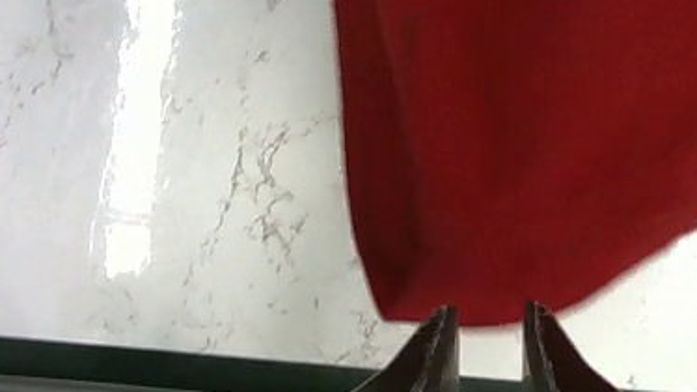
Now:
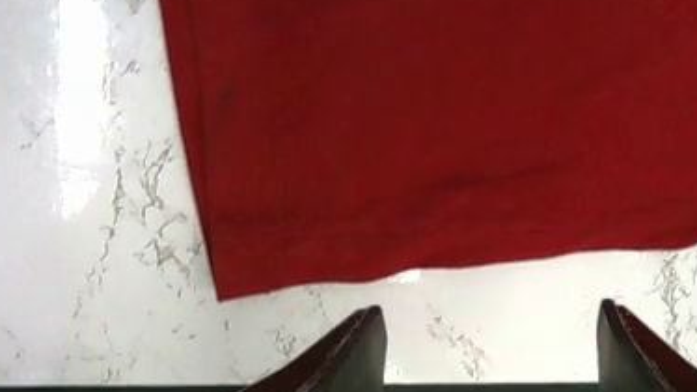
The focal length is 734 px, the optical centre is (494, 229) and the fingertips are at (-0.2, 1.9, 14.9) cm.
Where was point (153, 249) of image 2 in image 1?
[261, 224]
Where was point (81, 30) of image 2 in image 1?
[224, 23]
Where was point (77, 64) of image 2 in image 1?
[218, 52]
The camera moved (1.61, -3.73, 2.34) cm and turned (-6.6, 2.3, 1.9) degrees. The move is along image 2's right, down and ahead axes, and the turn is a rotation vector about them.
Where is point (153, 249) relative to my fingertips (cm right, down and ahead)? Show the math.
Match in image 1: (261, 224)
Lens distortion: small
With the camera's turn undone = (261, 224) rotated by (6.6, -2.3, -1.9) degrees = (225, 147)
Shift in y = 147 − 249 = -102 px
Pixels from centre = 147 − 229 = -82 px
Depth = (focal length × move down − pixels from centre × move ahead) ÷ shift = (734 × (-3.73) − (-82) × 2.34) ÷ (-102) = (-2737.82 − (-191.88)) ÷ (-102) = -2545.94 ÷ (-102) = 25.0 cm
Right of the camera = (x − centre x) × depth ÷ focal length = (153 − 494) × 25.0 ÷ 734 = -11.6 cm
Down from the camera = (y − centre y) × depth ÷ focal length = (249 − 229) × 25.0 ÷ 734 = 0.7 cm
Offset = (right, down, depth) − fingertips = (-11.6, 0.7, 25.0) − (-0.2, 1.9, 14.9) = (-11.4, -1.2, 10.1) cm
Is that point where the fingertips would close? no
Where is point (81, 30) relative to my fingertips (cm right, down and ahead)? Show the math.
Match in image 1: (224, 23)
Lens distortion: small
With the camera's turn undone = (224, 23) rotated by (6.6, -2.3, -1.9) degrees = (170, -66)
Shift in y = -66 − 30 = -96 px
Pixels from centre = -66 − 229 = -295 px
Depth = (focal length × move down − pixels from centre × move ahead) ÷ shift = (734 × (-3.73) − (-295) × 2.34) ÷ (-96) = (-2737.82 − (-690.3)) ÷ (-96) = -2047.52 ÷ (-96) = 21.3 cm
Right of the camera ≈ -12.1 cm
Down from the camera ≈ -5.9 cm
Offset = (right, down, depth) − fingertips = (-12.1, -5.9, 21.3) − (-0.2, 1.9, 14.9) = (-11.9, -7.8, 6.4) cm
Is that point where the fingertips would close? no
